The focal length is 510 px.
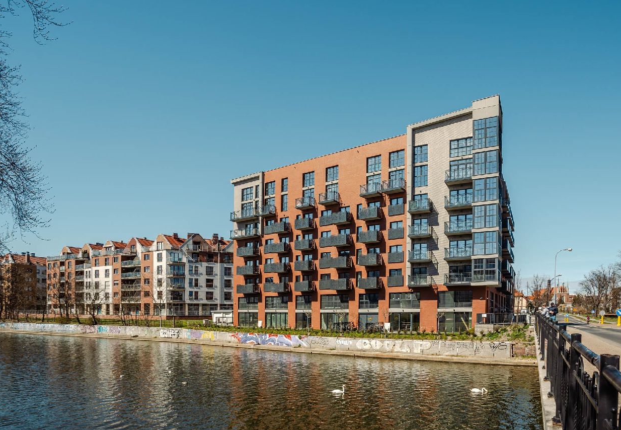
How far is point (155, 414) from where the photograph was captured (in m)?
26.3

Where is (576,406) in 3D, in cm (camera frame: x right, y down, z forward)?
(388, 278, 742)

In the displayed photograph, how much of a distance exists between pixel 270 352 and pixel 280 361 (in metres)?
8.39

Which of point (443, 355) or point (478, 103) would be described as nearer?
point (443, 355)

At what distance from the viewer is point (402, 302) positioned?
6429 cm

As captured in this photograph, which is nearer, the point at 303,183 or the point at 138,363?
the point at 138,363

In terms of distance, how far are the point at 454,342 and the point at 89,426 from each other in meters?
32.3

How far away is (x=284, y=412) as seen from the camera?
26153mm

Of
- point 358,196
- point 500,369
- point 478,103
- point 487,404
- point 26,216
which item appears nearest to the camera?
point 26,216

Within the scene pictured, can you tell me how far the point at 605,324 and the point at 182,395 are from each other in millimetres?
66313

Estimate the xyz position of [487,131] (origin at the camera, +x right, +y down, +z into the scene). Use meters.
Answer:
(20.42, -9.58, 58.70)

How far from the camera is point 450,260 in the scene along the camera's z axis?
6056cm

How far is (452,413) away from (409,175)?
139 ft

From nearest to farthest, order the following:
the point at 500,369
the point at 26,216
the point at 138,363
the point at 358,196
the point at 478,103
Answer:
the point at 26,216
the point at 500,369
the point at 138,363
the point at 478,103
the point at 358,196

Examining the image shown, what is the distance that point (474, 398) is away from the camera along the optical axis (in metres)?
28.8

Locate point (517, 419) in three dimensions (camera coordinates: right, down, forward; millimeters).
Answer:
(9968, 9821, 24464)

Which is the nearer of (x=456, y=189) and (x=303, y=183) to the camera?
(x=456, y=189)

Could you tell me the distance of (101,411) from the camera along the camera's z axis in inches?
1070

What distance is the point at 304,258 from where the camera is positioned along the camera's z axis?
250 ft

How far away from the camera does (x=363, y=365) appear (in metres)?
43.3

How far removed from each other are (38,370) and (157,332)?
3070 cm

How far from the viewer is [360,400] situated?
28.8 m

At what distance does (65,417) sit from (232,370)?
53.9 feet
